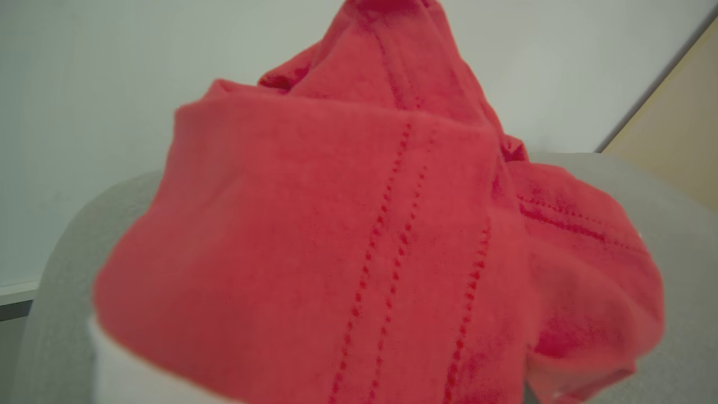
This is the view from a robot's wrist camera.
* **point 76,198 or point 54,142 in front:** point 54,142
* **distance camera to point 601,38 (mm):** 451
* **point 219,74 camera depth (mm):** 291
